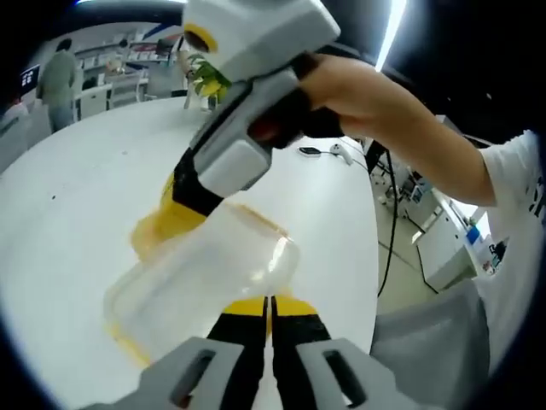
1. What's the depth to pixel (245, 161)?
Around 7.4 centimeters
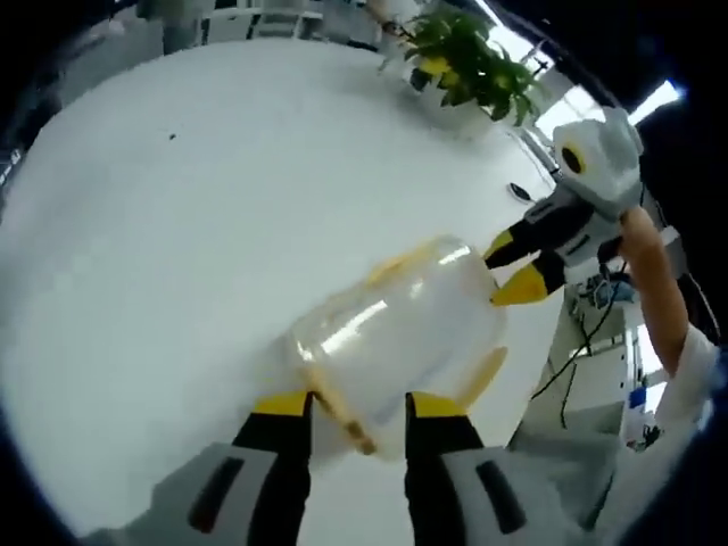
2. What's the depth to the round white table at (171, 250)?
Around 16.7 centimeters
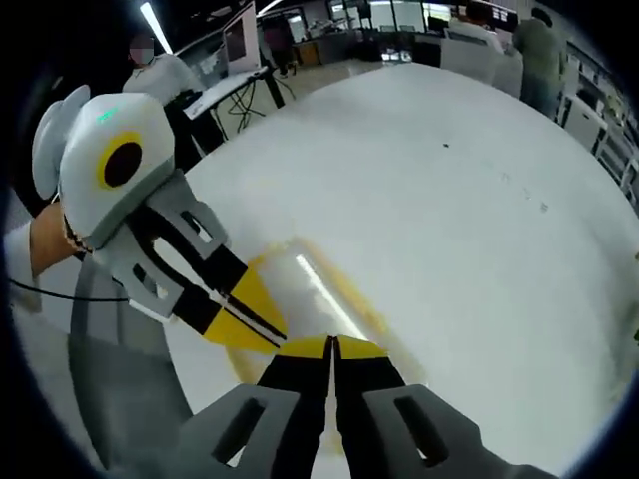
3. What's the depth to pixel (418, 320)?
Around 19.4 centimeters
